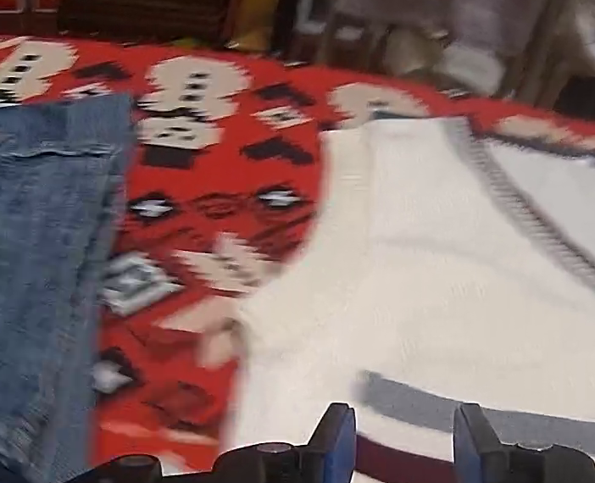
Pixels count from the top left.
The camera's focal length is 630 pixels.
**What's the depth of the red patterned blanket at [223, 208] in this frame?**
Its depth is about 30.9 centimeters.

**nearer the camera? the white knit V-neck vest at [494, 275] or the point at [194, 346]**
The nearer one is the point at [194, 346].

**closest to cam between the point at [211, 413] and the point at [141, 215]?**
The point at [211, 413] is closer to the camera.

